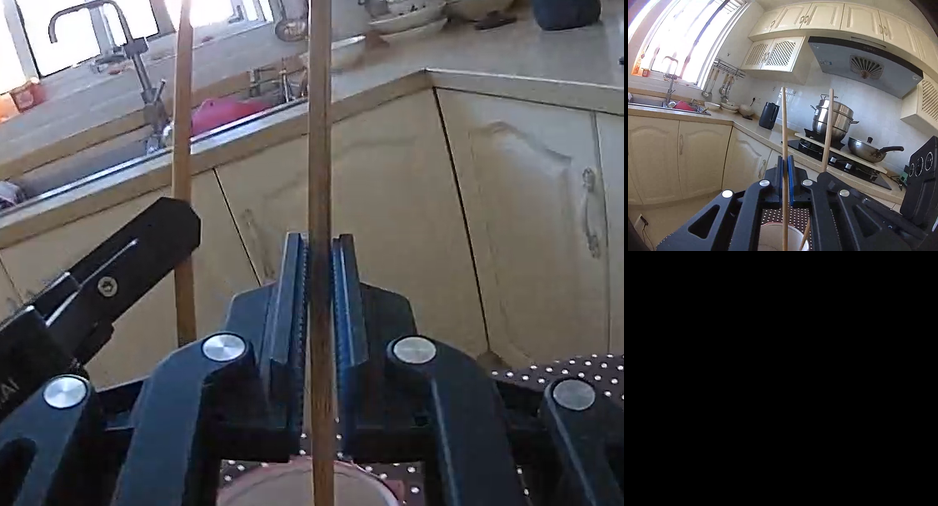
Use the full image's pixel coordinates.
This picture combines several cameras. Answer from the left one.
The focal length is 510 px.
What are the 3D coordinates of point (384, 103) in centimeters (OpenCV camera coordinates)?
(13.1, -26.5, 88.1)

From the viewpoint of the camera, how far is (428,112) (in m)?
0.909

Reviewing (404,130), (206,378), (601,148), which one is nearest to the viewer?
(206,378)

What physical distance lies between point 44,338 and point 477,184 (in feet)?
2.996

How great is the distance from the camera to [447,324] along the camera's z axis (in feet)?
3.630

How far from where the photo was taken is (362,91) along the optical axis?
0.864m

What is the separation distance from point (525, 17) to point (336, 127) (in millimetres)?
593

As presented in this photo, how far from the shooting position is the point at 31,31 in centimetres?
121.1

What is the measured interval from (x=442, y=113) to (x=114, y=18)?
93.1 centimetres

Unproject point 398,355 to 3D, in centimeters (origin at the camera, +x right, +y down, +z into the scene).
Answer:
(1.4, 1.8, 8.7)

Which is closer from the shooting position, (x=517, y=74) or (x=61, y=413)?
(x=61, y=413)

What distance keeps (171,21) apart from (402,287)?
96.5cm

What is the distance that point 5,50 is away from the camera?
1.198 m

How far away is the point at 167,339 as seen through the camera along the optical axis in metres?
0.914

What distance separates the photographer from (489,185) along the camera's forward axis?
2.872 ft

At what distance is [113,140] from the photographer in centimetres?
126.2

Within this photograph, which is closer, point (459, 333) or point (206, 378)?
point (206, 378)

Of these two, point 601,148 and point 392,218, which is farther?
point 392,218

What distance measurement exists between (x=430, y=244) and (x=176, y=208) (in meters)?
0.917

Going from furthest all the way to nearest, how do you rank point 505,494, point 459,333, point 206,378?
1. point 459,333
2. point 206,378
3. point 505,494

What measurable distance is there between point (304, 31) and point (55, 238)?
2.895 ft

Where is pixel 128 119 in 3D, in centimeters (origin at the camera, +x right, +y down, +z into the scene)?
(-48.6, -33.3, 125.5)

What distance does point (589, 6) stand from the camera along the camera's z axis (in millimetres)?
777
